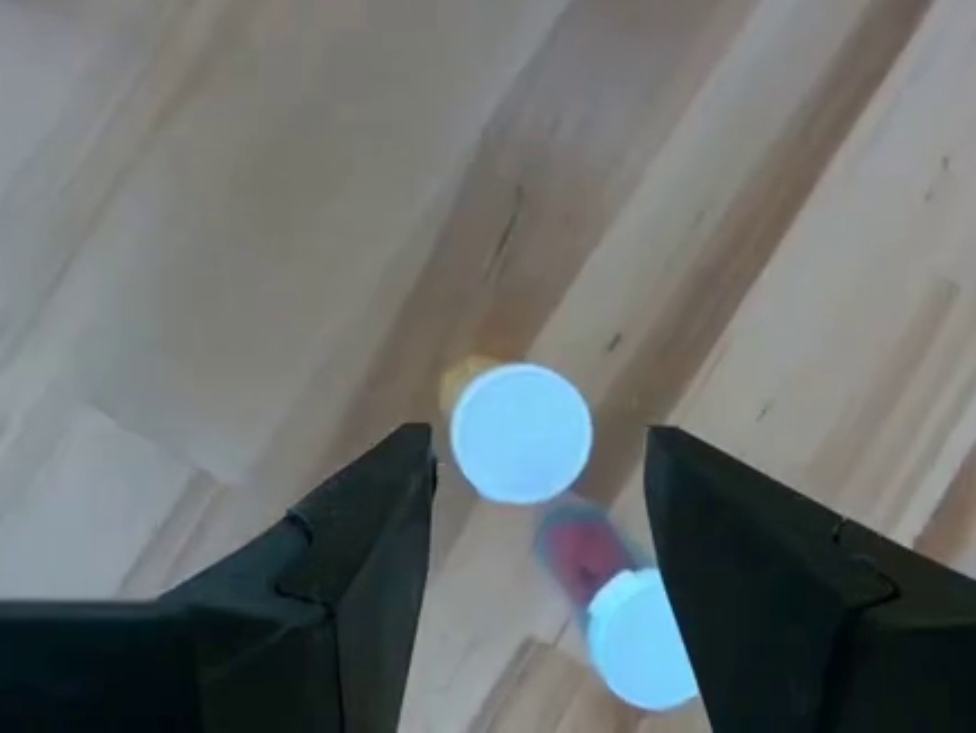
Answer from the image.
breadth of the white cap near <518, 417> - 0.026 metres
the white cap near <518, 417> camera depth - 0.133 metres
